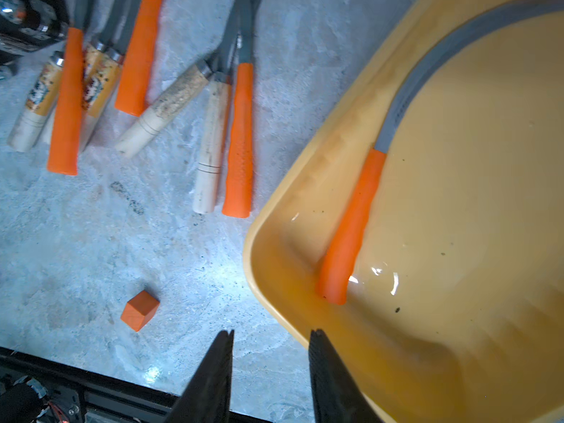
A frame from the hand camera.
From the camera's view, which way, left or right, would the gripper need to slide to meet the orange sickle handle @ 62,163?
left
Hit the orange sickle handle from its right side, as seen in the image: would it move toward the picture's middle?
no
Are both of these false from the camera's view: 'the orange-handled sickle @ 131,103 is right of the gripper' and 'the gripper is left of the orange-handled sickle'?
yes
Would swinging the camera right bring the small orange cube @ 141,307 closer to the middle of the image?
no
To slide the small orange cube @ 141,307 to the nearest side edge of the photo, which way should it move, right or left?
left
